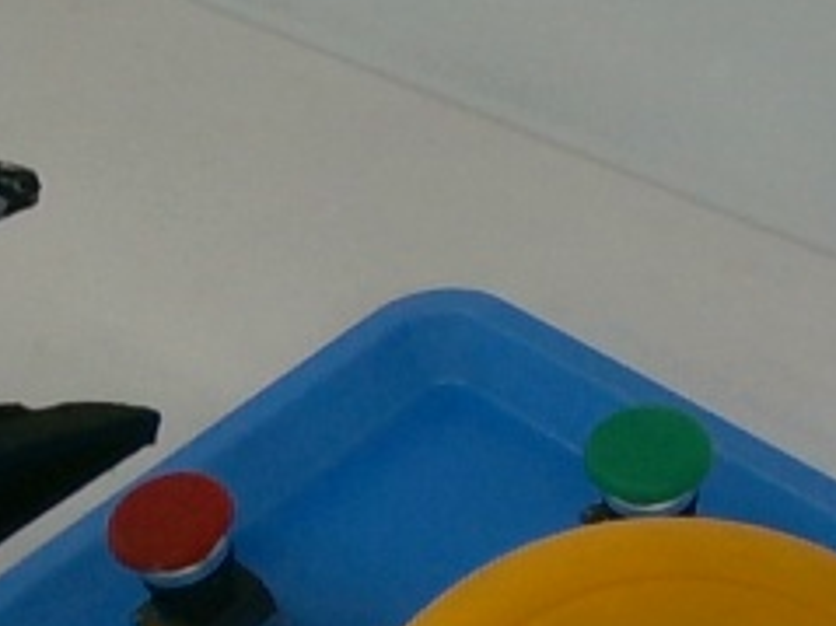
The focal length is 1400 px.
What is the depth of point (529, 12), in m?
0.685
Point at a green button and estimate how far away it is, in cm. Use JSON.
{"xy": [648, 459], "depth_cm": 40.5}
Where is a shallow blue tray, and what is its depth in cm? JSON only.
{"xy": [414, 452], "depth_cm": 52.3}
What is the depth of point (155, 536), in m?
0.404
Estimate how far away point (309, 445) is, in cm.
51.3
